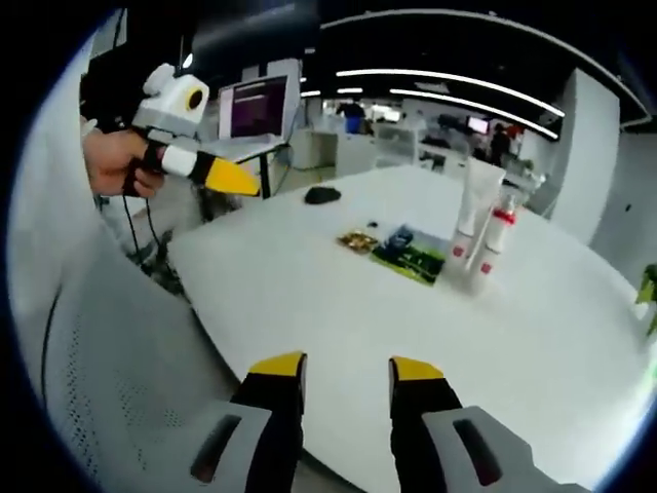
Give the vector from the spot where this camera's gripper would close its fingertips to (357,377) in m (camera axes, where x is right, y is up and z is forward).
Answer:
(0.004, -0.065, 0.065)

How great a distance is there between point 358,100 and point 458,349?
538.2 centimetres

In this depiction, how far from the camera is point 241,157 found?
493 mm

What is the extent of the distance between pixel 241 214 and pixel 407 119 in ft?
16.341

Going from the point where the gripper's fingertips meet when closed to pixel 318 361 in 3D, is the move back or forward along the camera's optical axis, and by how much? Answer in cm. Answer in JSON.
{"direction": "forward", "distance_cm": 7.9}

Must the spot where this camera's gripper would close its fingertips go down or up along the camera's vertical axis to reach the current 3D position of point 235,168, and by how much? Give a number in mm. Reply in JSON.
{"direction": "up", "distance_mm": 131}

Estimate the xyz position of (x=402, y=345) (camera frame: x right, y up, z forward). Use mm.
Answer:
(68, -101, 225)

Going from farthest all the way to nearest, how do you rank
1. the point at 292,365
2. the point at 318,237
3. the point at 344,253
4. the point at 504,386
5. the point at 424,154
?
1. the point at 424,154
2. the point at 318,237
3. the point at 344,253
4. the point at 504,386
5. the point at 292,365

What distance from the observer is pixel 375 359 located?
0.210m

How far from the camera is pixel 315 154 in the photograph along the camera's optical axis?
3.347 meters

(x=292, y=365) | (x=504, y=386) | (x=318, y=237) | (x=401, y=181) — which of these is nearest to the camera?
(x=292, y=365)

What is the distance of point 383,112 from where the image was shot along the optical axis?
4.141 meters

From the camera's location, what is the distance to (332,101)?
411.3cm

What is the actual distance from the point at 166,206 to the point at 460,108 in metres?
5.322

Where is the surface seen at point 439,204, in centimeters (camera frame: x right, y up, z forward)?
(29.6, 15.7, 60.1)

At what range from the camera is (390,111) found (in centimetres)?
409.0

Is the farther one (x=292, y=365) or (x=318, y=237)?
(x=318, y=237)

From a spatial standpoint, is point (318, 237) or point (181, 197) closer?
point (318, 237)

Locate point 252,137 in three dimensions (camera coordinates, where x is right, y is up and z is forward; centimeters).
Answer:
(-31.7, 41.9, 63.1)

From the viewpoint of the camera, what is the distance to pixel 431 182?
0.831m

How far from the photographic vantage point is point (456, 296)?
0.952ft

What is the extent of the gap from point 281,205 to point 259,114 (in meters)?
0.382

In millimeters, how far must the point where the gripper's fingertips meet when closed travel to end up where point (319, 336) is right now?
116

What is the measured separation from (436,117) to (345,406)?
17.281 feet

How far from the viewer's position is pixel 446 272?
1.052 feet

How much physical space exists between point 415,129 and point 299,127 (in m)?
2.341

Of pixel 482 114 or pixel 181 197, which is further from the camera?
pixel 482 114
